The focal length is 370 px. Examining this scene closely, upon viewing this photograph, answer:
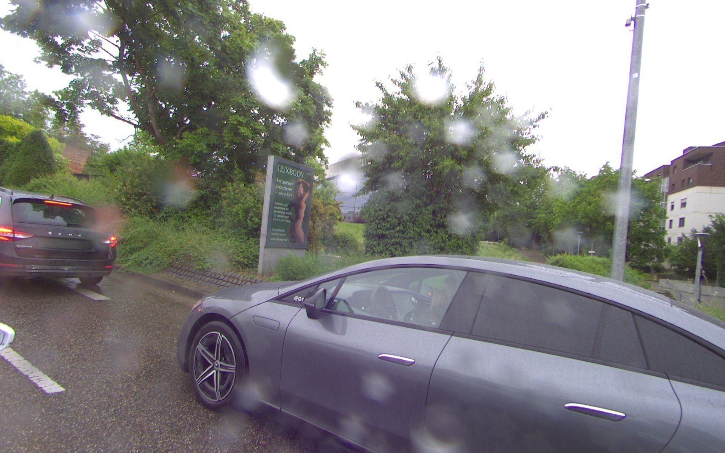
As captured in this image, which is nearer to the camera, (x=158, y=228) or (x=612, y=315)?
(x=612, y=315)

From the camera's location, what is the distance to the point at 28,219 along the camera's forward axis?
534 cm

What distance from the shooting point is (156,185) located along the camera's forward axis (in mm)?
11880

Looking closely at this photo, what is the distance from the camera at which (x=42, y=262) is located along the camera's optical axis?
5416mm

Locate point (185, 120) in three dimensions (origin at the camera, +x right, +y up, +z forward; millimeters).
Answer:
(-5637, 3511, 11726)

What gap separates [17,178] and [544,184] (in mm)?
26257

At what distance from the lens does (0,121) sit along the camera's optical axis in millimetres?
37388

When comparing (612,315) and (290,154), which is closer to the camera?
(612,315)

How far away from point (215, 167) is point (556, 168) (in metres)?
9.36

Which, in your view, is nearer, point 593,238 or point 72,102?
point 72,102

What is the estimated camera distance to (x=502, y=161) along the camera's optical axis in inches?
268

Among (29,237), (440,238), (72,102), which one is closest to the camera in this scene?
(29,237)

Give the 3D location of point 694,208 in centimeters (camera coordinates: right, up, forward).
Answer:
(4542, 375, 5113)

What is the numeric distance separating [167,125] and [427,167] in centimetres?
926

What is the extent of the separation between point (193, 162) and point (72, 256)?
539 cm

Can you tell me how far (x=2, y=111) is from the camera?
39.6 metres

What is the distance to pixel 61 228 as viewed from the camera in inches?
221

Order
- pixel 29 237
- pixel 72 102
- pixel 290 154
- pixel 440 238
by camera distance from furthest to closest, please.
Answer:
pixel 72 102
pixel 290 154
pixel 440 238
pixel 29 237

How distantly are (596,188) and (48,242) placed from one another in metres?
44.0

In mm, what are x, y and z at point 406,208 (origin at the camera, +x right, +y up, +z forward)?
(853, 545, 7513)

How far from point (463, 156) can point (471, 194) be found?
1287mm

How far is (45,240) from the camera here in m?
5.45

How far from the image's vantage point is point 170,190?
36.0ft
